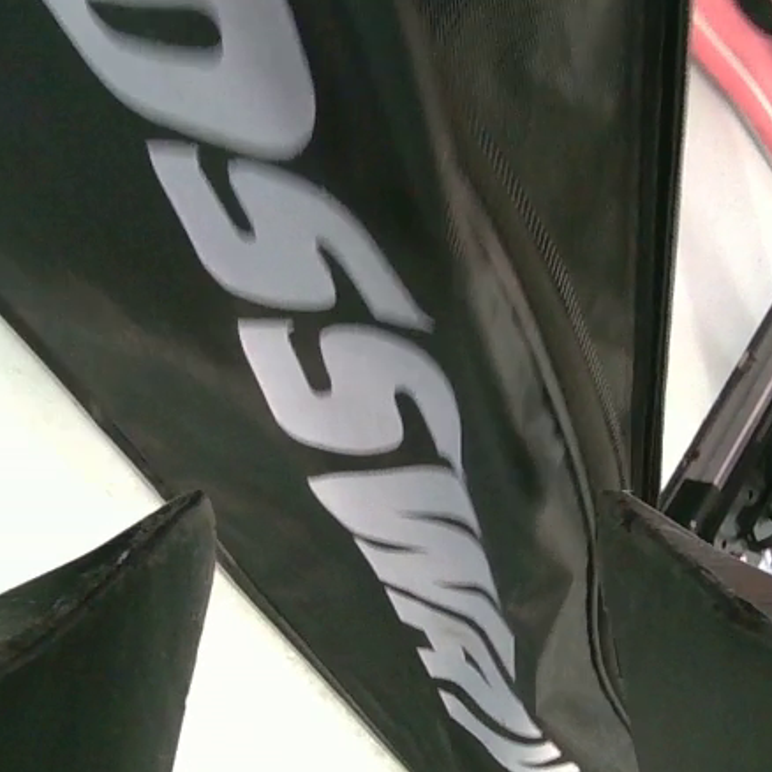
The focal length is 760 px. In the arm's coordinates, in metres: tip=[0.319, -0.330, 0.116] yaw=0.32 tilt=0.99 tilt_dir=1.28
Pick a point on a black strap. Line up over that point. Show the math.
Black strap: at (769, 23)
Where the gripper would land: (232, 457)
Gap right in the picture ≈ 0.290 m
Gap up in the picture ≈ 0.178 m
Picture right, in the arm's axes = (cos(yaw), sin(yaw)) = (cos(0.32), sin(0.32)) = (0.949, 0.315)
Picture up, in the arm's axes = (-sin(yaw), cos(yaw)) = (-0.315, 0.949)
Move = gap right * picture right + gap up * picture up = 0.290 * (0.949, 0.315) + 0.178 * (-0.315, 0.949) = (0.219, 0.260) m
Target = tip + move = (0.319, -0.330) + (0.219, 0.260) = (0.538, -0.070) m
Length of the move = sqrt(0.219^2 + 0.260^2) = 0.340 m
Lined up to begin with (within 0.02 m)? 0.340 >= 0.02, so no
